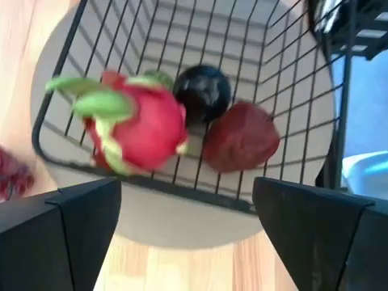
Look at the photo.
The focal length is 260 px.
**Question:** Would a 14cm slot accommodate the dull dark red fruit located at (242,138) widthwise? Answer in JSON.
**Answer:** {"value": true}

**Question:** How far is the glossy round black fruit located at (201,89) from where the picture was taken, in centimetres? Answer in JSON.
**Answer:** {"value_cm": 27.8}

